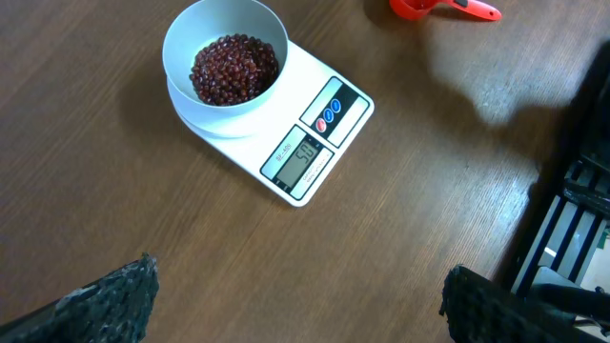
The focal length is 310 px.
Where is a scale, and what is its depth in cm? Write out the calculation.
Location: (287, 142)
Endpoints: (227, 156), (305, 51)
Apparent size = √((305 − 227)² + (156 − 51)²) = 131 px
True size ≈ 15.3 cm
Depth = focal length × true size / apparent size = 310 × 15.3 / 131 = 36.2 cm
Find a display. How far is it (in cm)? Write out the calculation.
Location: (306, 152)
Endpoints: (283, 182), (311, 145)
Apparent size = √((311 − 283)² + (182 − 145)²) = 46 px
True size ≈ 5.2 cm
Depth = focal length × true size / apparent size = 310 × 5.2 / 46 = 35.0 cm
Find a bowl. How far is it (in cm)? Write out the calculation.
Location: (213, 19)
Endpoints: (164, 68), (287, 47)
Apparent size = √((287 − 164)² + (68 − 47)²) = 125 px
True size ≈ 12.0 cm
Depth = focal length × true size / apparent size = 310 × 12.0 / 125 = 29.8 cm
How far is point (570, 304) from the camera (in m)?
0.288
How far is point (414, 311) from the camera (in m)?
0.330
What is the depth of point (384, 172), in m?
0.360
